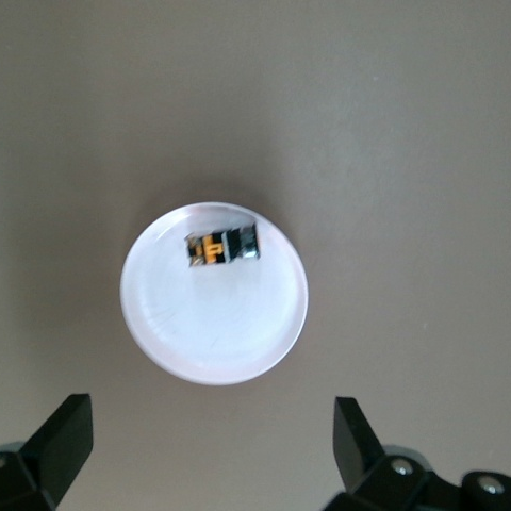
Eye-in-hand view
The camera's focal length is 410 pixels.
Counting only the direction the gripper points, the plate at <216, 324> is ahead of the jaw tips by 24.9 centimetres.
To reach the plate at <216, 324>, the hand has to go left.
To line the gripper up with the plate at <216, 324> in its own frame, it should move 1.5 centimetres to the left and 3.7 centimetres down.
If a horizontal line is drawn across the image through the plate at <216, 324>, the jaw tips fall below it.
